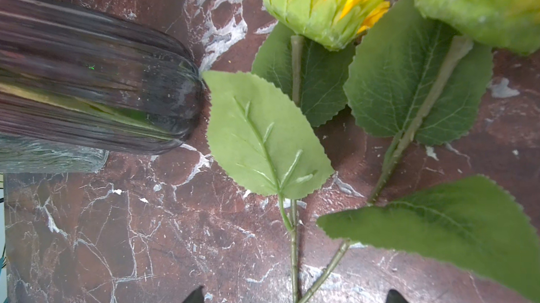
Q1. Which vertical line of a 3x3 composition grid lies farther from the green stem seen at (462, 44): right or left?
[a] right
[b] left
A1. b

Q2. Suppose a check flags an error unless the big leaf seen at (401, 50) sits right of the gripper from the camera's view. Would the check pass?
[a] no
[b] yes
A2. b

